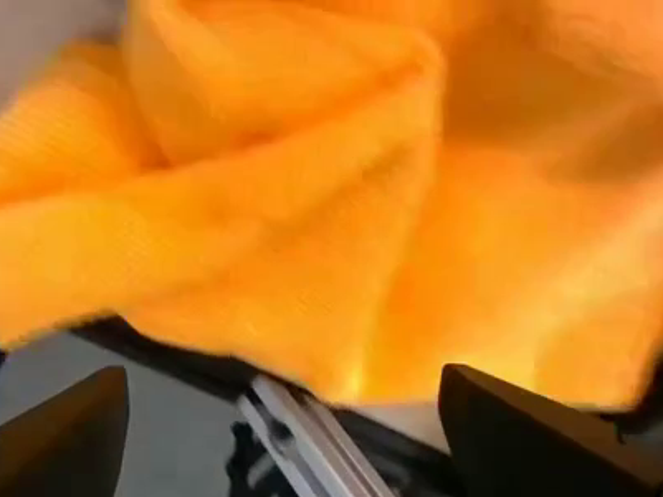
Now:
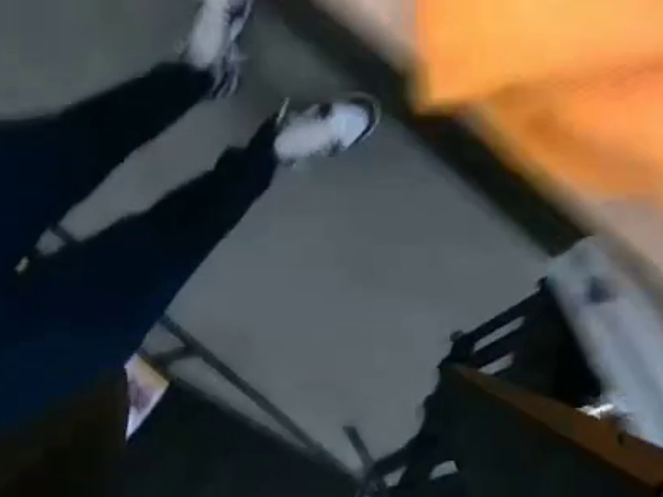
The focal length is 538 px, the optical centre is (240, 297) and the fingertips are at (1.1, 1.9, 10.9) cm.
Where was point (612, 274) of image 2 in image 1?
[283, 413]
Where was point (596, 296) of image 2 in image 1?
[283, 433]
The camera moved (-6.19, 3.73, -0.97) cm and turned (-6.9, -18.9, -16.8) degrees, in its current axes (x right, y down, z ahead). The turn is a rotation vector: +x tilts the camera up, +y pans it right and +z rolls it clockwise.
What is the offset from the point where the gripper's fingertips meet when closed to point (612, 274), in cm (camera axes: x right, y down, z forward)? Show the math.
In image 1: (283, 413)
Lens distortion: small
With the camera's turn undone = (283, 413) rotated by (6.9, 18.9, 16.8) degrees = (439, 388)
Disparity in x = 439 - 612 = -173 px
Pixels from centre = 439 - 240 = 199 px
Depth = (focal length · move right - pixels from centre · move ahead) / disparity = (538 · (-6.19) - 199 · (-0.97)) / (-173) = (-3330.22 - (-193.03)) / (-173) = -3137.19 / (-173) = 18.1 cm
Right of the camera = (x - centre x) · depth / focal length = (612 - 240) · 18.1 / 538 = 12.5 cm
Down from the camera = (y - centre y) · depth / focal length = (274 - 297) · 18.1 / 538 = -0.8 cm
From the fingertips = (right, down, depth) - fingertips = (12.5, -0.8, 18.1) - (1.1, 1.9, 10.9) = (11.4, -2.7, 7.2) cm
Between the fingers? no
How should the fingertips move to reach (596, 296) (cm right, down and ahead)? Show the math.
In image 1: (283, 433)
Lens distortion: small
With the camera's turn undone = (283, 433) rotated by (6.9, 18.9, 16.8) degrees = (432, 407)
Disparity in x = 432 - 596 = -164 px
Pixels from centre = 432 - 240 = 192 px
Depth = (focal length · move right - pixels from centre · move ahead) / disparity = (538 · (-6.19) - 192 · (-0.97)) / (-164) = (-3330.22 - (-186.24)) / (-164) = -3143.98 / (-164) = 19.2 cm
Right of the camera ≈ 12.9 cm
Down from the camera ≈ 0.0 cm
From the fingertips = (right, down, depth) - fingertips = (12.9, 0.0, 19.2) - (1.1, 1.9, 10.9) = (11.8, -1.9, 8.3) cm
Between the fingers? no
